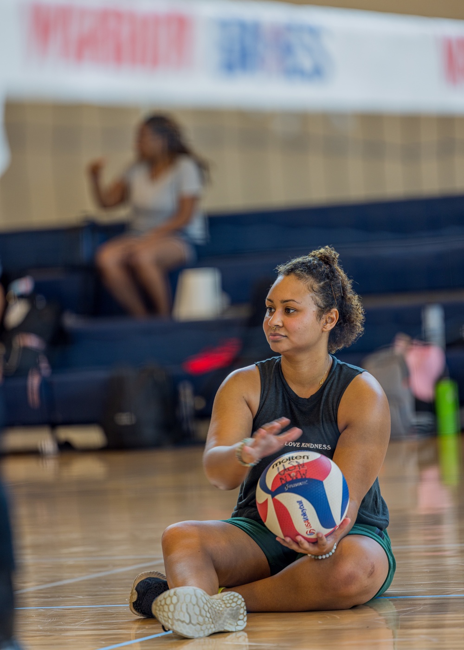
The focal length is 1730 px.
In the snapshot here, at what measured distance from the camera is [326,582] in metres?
3.25

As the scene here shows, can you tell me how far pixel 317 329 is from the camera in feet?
11.4

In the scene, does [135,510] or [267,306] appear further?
[135,510]

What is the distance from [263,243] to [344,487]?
8938mm

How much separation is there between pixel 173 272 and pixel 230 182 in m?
3.35

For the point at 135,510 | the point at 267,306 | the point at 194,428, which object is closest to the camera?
the point at 267,306

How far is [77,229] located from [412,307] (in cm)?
253

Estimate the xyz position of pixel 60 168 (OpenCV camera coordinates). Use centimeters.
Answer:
(-140, -128, 1417)

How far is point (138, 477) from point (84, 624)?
432 centimetres

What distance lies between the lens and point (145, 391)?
942 cm

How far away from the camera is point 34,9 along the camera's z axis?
11273 millimetres

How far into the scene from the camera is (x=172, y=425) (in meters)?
9.71

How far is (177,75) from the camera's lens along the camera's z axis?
39.4 feet

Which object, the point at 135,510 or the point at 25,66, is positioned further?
the point at 25,66

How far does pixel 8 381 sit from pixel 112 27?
115 inches

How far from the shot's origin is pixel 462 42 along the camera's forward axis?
42.3ft

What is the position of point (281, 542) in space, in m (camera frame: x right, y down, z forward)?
(0.09, 0.40, 3.17)

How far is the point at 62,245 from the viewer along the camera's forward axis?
1173cm

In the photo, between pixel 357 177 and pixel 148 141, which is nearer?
pixel 148 141

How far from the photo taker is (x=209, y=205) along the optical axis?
46.5ft

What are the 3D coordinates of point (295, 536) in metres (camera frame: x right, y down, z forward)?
(0.11, 0.38, 3.13)

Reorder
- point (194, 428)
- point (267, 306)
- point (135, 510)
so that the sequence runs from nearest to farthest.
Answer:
point (267, 306) → point (135, 510) → point (194, 428)

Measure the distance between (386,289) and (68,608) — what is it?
25.1 ft
